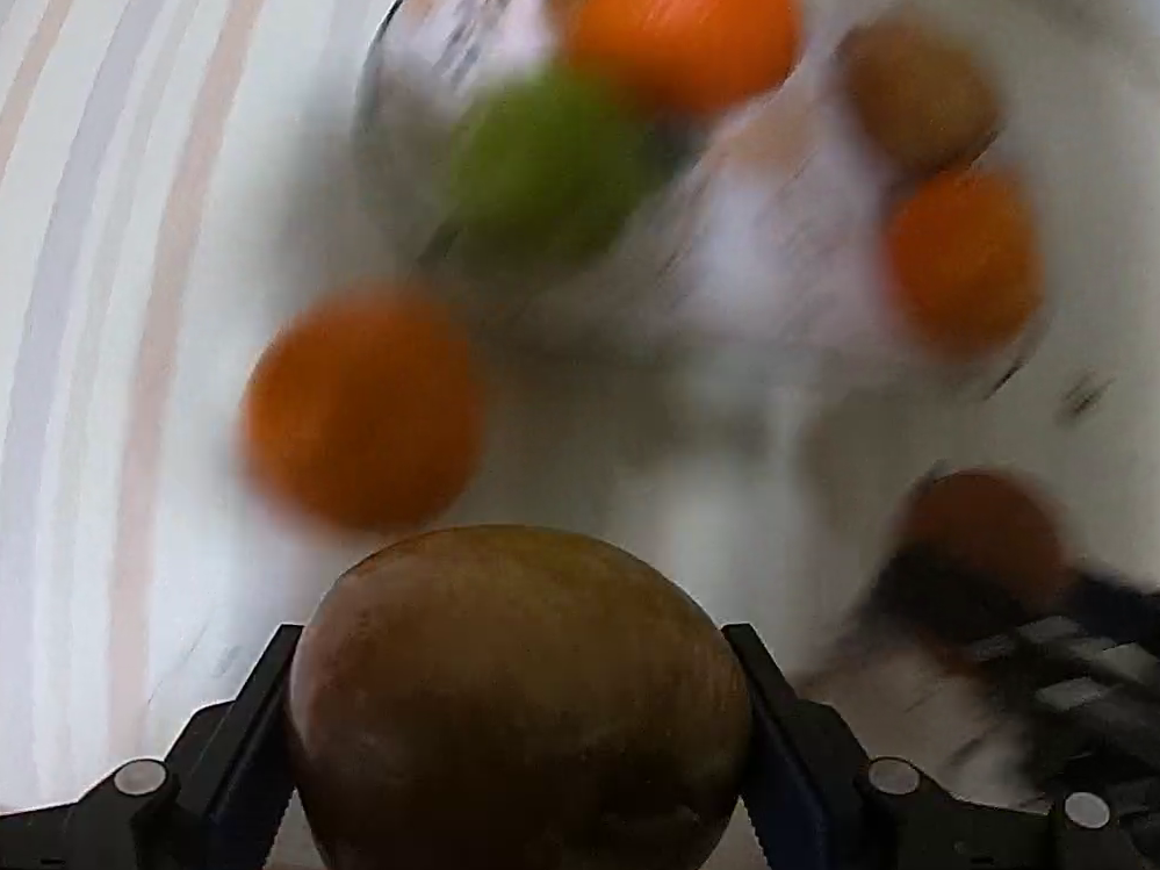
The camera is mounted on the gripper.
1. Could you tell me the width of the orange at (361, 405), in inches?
My estimate is 2.4 in.
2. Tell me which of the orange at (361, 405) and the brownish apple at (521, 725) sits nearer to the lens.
The brownish apple is closer to the camera.
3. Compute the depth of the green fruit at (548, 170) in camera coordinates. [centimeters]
Close to 16.8 cm.
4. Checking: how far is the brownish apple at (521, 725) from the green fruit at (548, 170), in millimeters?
I get 135 mm.
